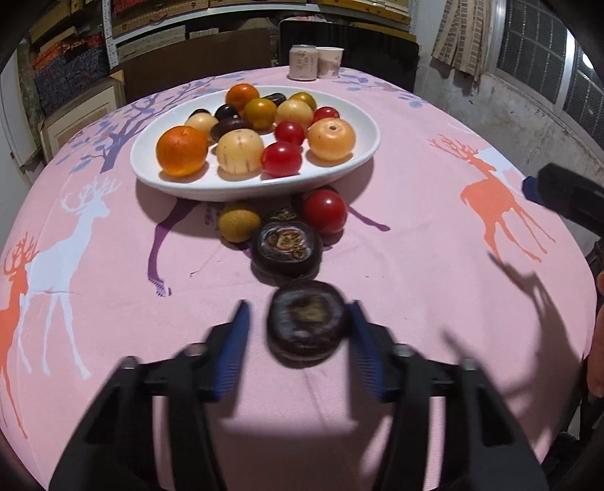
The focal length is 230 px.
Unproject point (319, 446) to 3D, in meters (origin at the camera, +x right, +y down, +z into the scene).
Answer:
(0.010, 0.096, 0.082)

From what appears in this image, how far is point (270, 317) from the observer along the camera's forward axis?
108mm

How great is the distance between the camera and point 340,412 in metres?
0.094

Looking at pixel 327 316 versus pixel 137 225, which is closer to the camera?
pixel 327 316

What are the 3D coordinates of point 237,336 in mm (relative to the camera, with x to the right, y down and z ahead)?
(-27, 38, 94)

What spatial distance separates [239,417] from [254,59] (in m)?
1.425

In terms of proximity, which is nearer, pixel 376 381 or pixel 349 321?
pixel 376 381

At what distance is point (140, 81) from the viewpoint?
764mm

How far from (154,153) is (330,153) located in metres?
0.178

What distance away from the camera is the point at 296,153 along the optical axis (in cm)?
16.6

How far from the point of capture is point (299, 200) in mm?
177

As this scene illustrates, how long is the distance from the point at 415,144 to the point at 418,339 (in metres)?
0.254

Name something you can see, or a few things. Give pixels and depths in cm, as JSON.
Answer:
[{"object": "red tomato", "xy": [324, 211], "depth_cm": 14.4}, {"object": "dark round fruit", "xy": [286, 246], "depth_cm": 13.0}, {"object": "white oval plate", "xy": [339, 170], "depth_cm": 14.7}, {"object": "small yellow-green fruit", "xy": [238, 225], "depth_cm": 13.9}]

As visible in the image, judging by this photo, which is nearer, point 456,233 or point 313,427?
point 313,427

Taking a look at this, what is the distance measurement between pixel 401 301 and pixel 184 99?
508 millimetres

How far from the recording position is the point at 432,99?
1.225 meters

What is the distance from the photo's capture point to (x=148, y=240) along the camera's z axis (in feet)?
0.502

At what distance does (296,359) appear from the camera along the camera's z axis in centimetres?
10.4
